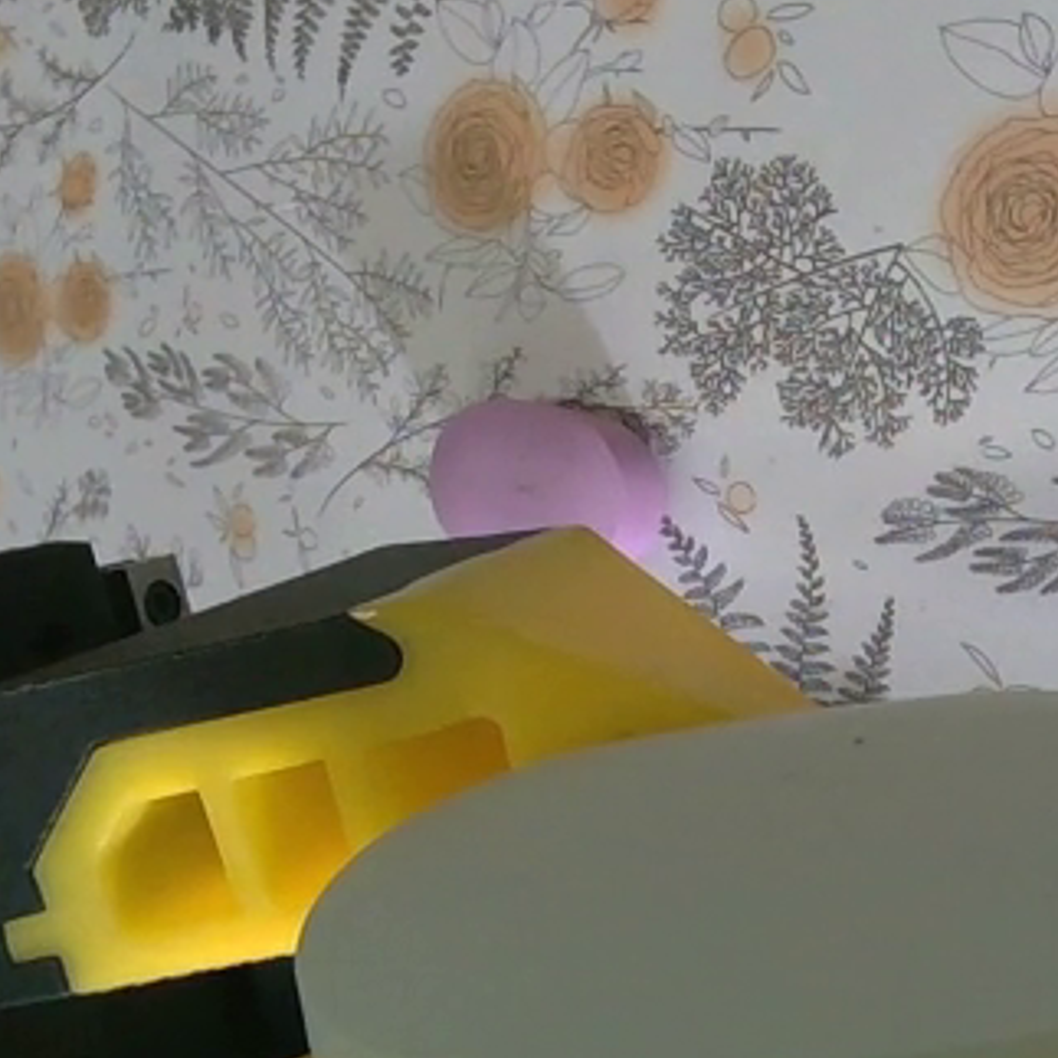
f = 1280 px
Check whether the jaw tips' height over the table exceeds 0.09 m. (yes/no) yes
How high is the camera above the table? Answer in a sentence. The camera is 0.268 m above the table.
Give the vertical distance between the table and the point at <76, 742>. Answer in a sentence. The point at <76, 742> is 0.202 m above the table.
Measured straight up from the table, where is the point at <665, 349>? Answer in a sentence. The point at <665, 349> is 0.000 m above the table.
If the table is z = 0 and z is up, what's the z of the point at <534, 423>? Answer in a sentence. The point at <534, 423> is 0.026 m above the table.
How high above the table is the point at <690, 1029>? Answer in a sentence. Relative to the table, the height of the point at <690, 1029> is 0.216 m.
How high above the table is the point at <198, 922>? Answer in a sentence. Relative to the table, the height of the point at <198, 922> is 0.197 m.
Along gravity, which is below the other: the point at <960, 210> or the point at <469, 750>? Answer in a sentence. The one that's lower is the point at <960, 210>.
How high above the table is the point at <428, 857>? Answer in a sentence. Relative to the table, the height of the point at <428, 857> is 0.205 m.
